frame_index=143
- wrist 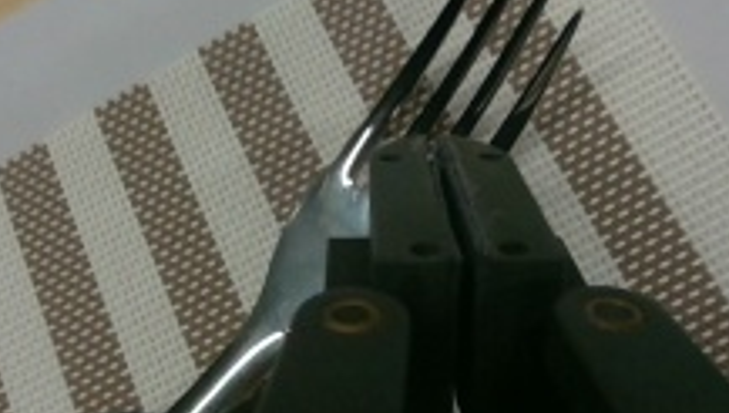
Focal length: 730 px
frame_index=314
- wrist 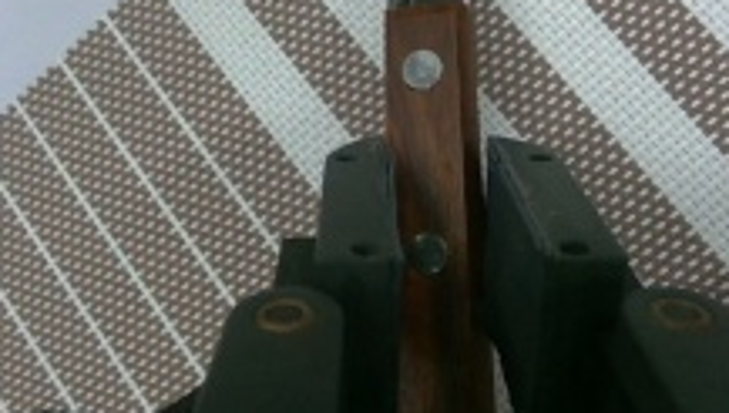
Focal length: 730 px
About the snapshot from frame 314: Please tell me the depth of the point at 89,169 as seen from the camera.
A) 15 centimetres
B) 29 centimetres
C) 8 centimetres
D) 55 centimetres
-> A
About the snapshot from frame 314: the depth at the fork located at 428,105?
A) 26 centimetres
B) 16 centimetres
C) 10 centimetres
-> C
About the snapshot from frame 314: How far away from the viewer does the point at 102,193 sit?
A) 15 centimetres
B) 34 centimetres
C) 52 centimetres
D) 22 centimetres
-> A
